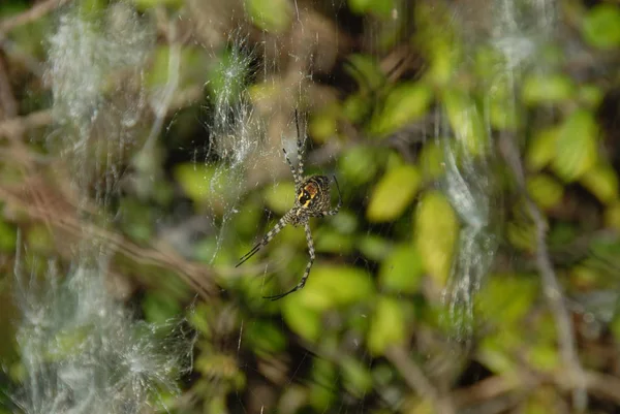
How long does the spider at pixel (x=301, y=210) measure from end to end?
~60 mm
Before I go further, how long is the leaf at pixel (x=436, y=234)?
~33 mm
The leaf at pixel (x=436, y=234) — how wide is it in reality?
~15 mm
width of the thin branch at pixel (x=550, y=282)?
~6 mm
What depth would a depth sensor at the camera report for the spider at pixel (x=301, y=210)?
~276 mm
